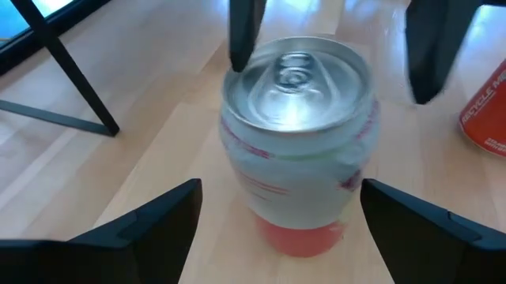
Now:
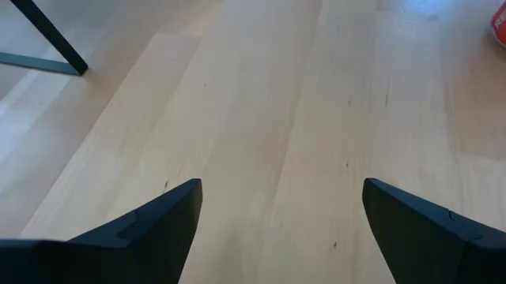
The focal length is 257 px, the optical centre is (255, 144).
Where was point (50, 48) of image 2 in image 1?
[87, 110]
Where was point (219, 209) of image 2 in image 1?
[230, 270]
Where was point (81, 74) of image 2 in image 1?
[114, 135]
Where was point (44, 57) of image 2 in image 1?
[82, 117]
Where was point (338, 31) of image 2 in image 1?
hidden
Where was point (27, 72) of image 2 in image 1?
[65, 130]
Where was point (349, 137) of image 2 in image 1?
[343, 210]
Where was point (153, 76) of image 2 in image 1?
[177, 142]
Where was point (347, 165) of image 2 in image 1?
[341, 236]
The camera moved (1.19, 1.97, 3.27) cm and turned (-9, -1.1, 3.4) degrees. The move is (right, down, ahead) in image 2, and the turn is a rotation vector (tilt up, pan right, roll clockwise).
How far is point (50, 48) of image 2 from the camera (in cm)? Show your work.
In image 1: (87, 110)
Lens distortion: small
With the camera's turn undone = (87, 110) rotated by (9, 1.1, -3.4) degrees = (86, 79)
Disparity in x = 86 - 50 = 36 px
Pixels from centre = 86 - 255 = -169 px
Depth = (focal length * move right - pixels from centre * move ahead) / disparity = (257 * 1.19 - (-169) * 3.27) / 36 = (305.83 - (-552.63)) / 36 = 858.46 / 36 = 23.8 cm
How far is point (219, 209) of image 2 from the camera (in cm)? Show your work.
In image 1: (230, 270)
Lens distortion: small
With the camera's turn undone = (230, 270) rotated by (9, 1.1, -3.4) degrees = (242, 224)
Disparity in x = 242 - 219 = 23 px
Pixels from centre = 242 - 255 = -13 px
Depth = (focal length * move right - pixels from centre * move ahead) / disparity = (257 * 1.19 - (-13) * 3.27) / 23 = (305.83 - (-42.51)) / 23 = 348.34 / 23 = 15.1 cm
